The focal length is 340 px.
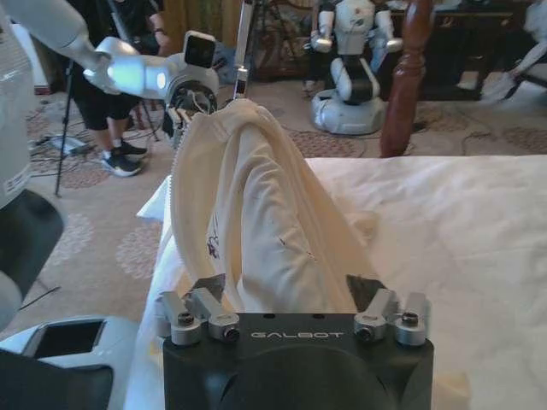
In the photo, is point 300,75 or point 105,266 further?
point 300,75

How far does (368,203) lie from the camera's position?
79.0cm

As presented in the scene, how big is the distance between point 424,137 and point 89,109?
2.391 meters

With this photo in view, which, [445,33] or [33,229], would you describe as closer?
[33,229]

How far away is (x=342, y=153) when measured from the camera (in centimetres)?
233.7

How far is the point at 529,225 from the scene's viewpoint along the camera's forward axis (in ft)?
2.301

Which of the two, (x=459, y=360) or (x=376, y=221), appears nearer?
(x=459, y=360)

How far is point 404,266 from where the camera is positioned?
0.600 m

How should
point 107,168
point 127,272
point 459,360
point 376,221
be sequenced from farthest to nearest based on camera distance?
point 107,168, point 127,272, point 376,221, point 459,360

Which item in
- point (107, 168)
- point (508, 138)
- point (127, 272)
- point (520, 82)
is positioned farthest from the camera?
point (520, 82)

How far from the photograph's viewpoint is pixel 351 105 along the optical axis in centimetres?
255.2

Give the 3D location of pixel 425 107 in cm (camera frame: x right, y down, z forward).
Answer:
(150.6, -97.5, 322.3)

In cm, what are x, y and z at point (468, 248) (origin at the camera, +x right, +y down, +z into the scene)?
(39.1, 8.1, 65.3)

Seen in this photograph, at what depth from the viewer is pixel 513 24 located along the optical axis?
312.4 centimetres

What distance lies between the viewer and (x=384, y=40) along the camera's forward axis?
8.138ft

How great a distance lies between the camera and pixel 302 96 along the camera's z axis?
3.336m

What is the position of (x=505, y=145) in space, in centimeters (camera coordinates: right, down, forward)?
(179.8, -47.4, 252.8)

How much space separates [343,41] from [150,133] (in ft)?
5.341

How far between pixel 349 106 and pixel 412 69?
5.281ft

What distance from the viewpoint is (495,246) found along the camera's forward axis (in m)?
0.653

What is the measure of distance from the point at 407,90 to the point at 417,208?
1.475 ft

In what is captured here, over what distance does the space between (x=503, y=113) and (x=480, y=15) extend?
0.904 meters

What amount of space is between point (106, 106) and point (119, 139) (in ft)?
0.761
